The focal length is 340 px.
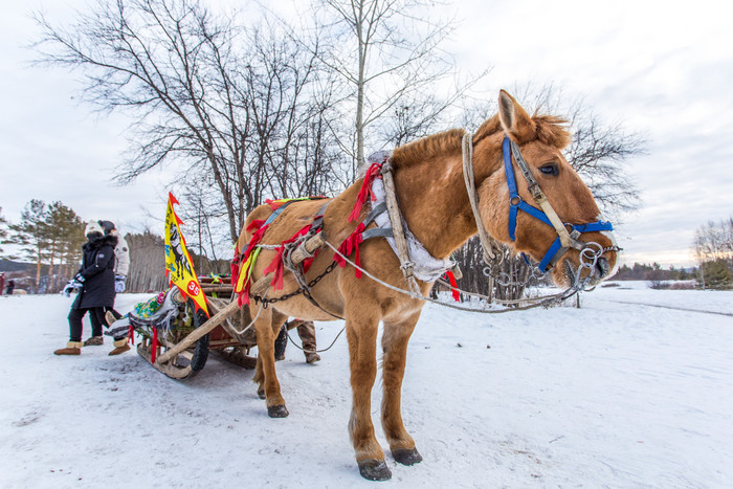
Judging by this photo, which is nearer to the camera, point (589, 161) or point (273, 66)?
point (273, 66)

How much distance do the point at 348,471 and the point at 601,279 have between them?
1888mm

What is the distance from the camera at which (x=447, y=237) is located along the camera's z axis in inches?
86.4

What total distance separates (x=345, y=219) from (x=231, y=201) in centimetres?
952

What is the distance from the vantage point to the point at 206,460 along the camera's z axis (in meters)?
2.29

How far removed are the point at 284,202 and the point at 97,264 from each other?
11.5 feet

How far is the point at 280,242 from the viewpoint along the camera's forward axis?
3236 mm

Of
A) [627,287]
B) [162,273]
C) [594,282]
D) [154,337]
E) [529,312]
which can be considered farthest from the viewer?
[162,273]

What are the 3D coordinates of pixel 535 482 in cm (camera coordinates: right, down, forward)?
(106, 149, 216)

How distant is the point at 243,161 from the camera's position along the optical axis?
35.8 ft

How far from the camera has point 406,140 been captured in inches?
468

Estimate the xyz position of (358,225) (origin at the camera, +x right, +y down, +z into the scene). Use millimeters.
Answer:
(-54, -130, 2379)

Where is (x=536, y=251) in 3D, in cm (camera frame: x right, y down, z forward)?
(92, 4, 187)

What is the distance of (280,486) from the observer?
2037mm

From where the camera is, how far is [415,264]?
7.00ft

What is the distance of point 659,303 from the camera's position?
595 inches

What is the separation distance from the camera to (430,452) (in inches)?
99.3

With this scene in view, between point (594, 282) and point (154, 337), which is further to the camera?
point (154, 337)

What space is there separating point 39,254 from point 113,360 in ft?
141

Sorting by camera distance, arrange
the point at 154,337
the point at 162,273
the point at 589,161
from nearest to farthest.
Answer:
the point at 154,337
the point at 589,161
the point at 162,273

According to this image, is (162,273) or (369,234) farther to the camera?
(162,273)

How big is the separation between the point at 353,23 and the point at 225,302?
944 cm

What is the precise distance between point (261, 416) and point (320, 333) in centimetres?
473
